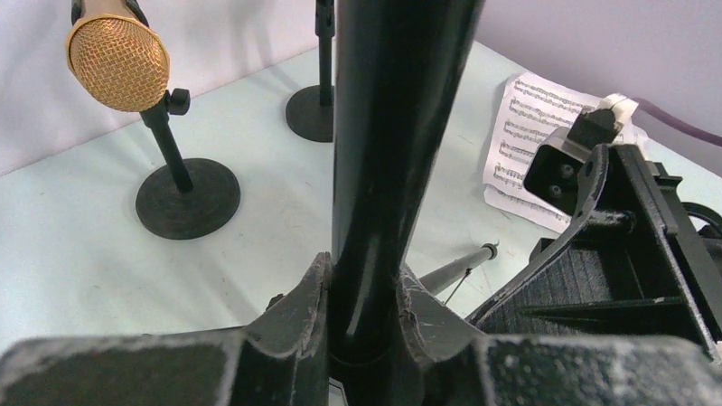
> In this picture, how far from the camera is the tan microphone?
about 0.196 m
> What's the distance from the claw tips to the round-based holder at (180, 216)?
about 0.345 m
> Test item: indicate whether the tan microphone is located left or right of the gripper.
left
